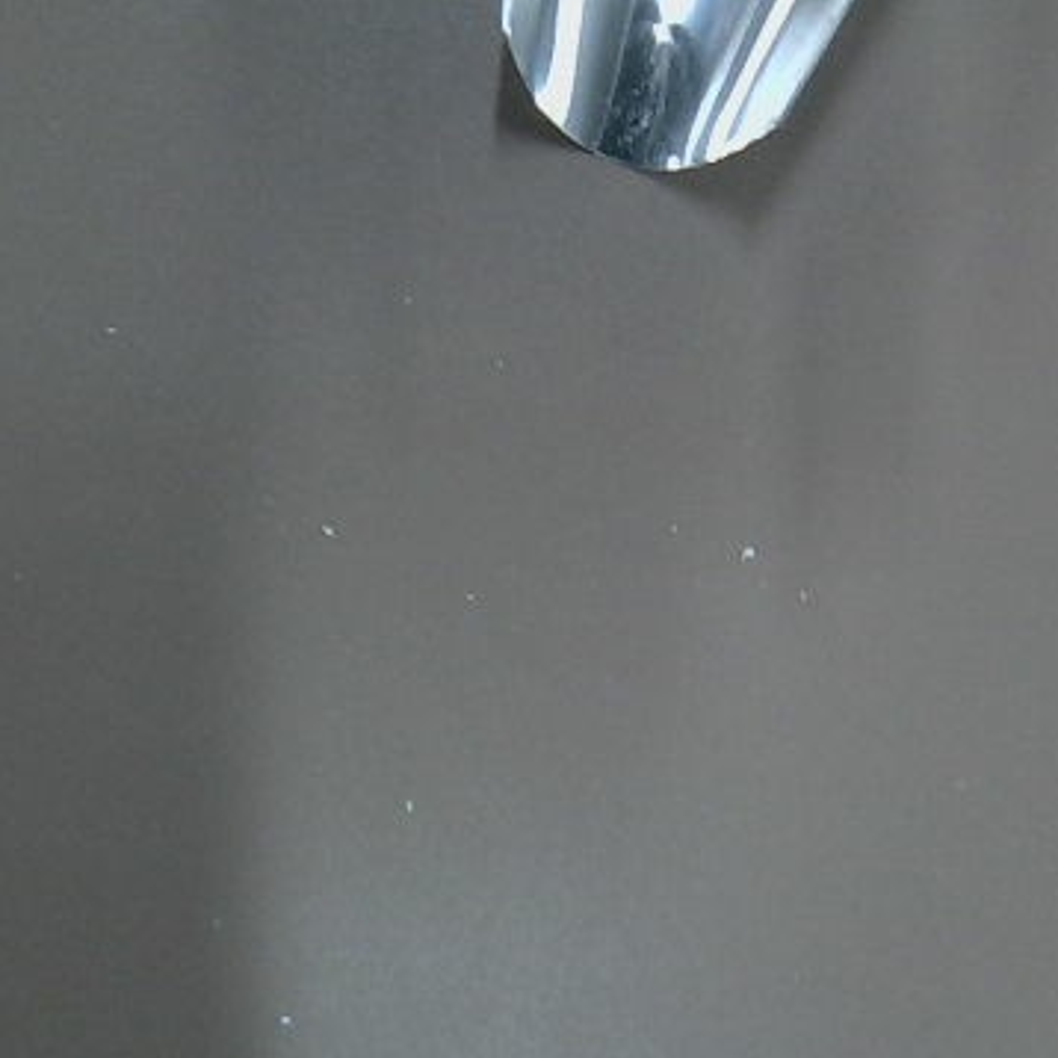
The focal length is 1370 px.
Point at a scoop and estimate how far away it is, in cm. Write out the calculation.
Location: (669, 28)
Edges: (509, 36), (831, 36)
Span in pixels = 831 - 509 = 322 px
Actual span: about 7.4 cm
Distance = focal length * actual span / span in pixels = 1370 * 7.4 / 322 = 31.5 cm
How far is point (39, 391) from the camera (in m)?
0.322
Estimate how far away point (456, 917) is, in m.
0.338
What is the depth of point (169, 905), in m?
0.331
